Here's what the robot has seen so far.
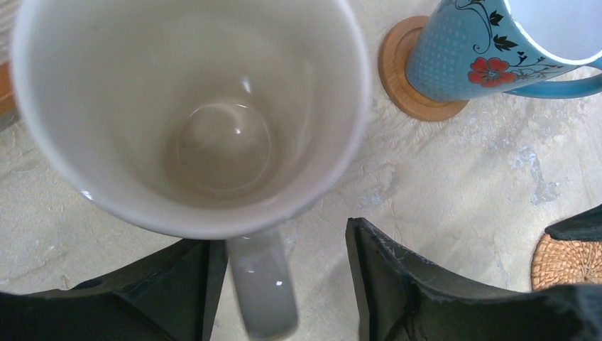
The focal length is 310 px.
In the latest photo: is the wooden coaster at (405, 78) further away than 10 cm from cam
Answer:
yes
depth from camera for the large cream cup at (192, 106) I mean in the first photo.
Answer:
~18.8 cm
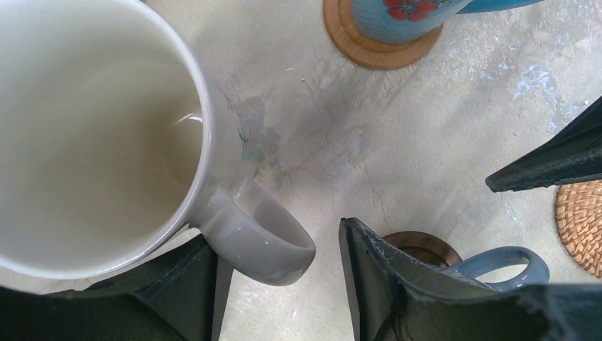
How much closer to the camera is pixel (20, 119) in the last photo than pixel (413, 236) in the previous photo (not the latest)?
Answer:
13.4 cm
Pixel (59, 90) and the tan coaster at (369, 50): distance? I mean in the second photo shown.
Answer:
~18.5 cm
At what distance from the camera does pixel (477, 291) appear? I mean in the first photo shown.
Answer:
~6.2 cm
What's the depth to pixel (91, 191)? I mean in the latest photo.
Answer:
~13.4 cm
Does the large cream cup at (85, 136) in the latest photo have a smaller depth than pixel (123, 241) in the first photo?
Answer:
yes
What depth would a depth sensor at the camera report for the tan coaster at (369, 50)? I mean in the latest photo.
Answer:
~22.1 cm
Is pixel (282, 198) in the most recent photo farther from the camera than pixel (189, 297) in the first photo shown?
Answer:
yes
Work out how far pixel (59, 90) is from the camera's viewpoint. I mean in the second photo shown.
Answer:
~11.8 cm
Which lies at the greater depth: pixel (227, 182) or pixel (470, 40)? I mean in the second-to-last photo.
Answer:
pixel (227, 182)
